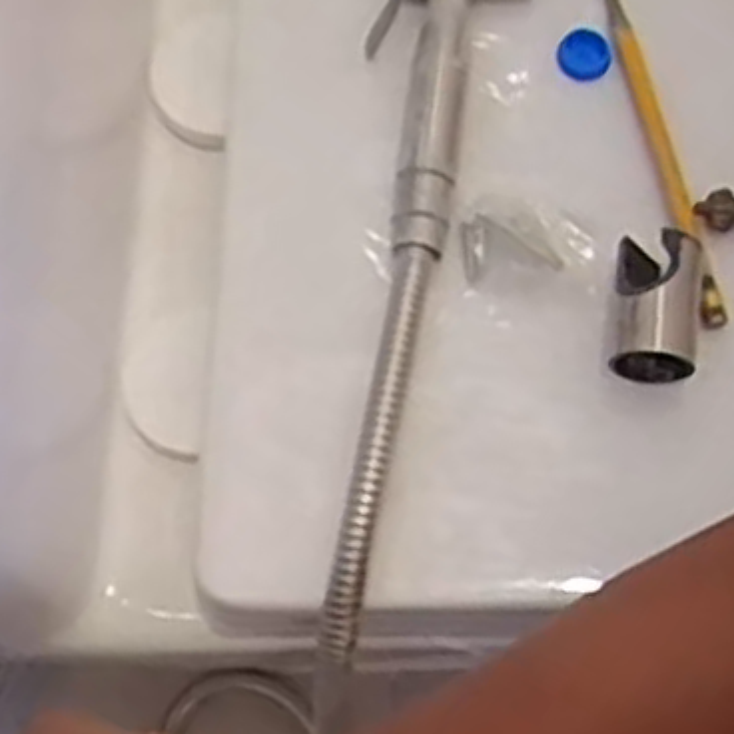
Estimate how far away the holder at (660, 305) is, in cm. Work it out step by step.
Edge pixels: (666, 227), (652, 383)
Actual span ≈ 5.8 cm
Span in pixels = √((666 − 652)² + (383 − 227)²) = 157 px
Focal length ≈ 1280 px
Distance from the camera = focal length × actual span / span in pixels = 1280 × 5.8 / 157 = 47.3 cm
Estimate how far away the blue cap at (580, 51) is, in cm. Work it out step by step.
Edge pixels: (555, 54), (611, 54)
Actual span ≈ 2.3 cm
Span in pixels = 611 − 555 = 56 px
Distance from the camera = focal length × actual span / span in pixels = 1280 × 2.3 / 56 = 52.6 cm
